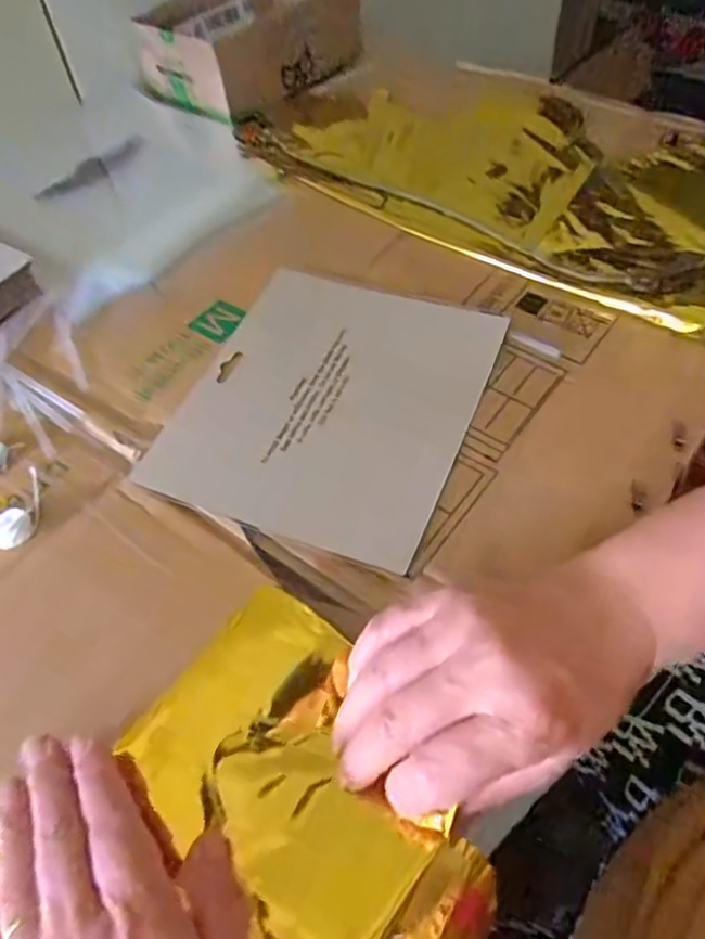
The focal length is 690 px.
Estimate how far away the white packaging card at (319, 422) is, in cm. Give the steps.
Edge pixels: (196, 384), (447, 480)
Physical size ≈ 16.0 cm
Apparent size = √((447 − 196)² + (480 − 384)²) = 269 px
Depth = focal length × physical size ÷ apparent size = 690 × 16.0 ÷ 269 = 41.0 cm
